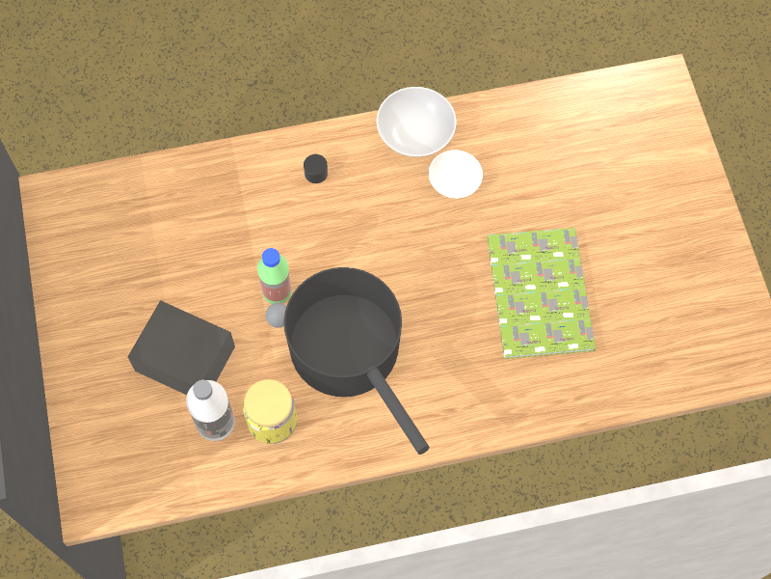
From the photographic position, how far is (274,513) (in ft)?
9.054

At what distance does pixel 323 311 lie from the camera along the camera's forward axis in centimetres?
226.2

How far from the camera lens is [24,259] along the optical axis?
2.259m

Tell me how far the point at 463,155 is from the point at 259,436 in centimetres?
65.7

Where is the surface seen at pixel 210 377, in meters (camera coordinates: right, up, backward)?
(-0.300, -0.151, -2.165)

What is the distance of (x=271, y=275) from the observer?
2.162 metres

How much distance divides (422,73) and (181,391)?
1.313 meters

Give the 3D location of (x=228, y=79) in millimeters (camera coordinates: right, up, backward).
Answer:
(-394, 528, -3182)

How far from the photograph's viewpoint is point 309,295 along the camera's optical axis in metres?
2.224

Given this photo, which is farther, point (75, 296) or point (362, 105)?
point (362, 105)

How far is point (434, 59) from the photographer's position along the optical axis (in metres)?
3.212

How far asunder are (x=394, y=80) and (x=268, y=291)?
1125 millimetres

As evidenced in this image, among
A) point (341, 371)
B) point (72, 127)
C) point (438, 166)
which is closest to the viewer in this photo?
point (341, 371)

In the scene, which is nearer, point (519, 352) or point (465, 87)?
point (519, 352)

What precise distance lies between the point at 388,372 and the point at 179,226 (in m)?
0.480

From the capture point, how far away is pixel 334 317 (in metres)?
2.258

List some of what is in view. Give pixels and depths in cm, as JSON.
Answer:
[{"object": "pot", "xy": [348, 338], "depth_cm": 224.2}, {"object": "jar", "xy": [270, 411], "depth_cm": 207.9}]

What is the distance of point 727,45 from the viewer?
3.238m
